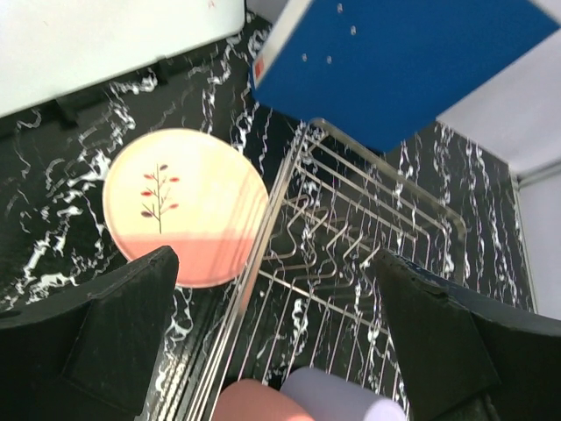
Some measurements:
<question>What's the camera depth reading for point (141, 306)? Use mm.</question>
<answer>109 millimetres.</answer>
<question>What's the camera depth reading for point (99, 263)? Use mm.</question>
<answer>376 millimetres.</answer>
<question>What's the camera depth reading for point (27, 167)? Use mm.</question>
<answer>376 millimetres.</answer>
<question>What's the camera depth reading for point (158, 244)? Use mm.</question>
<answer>393 millimetres.</answer>
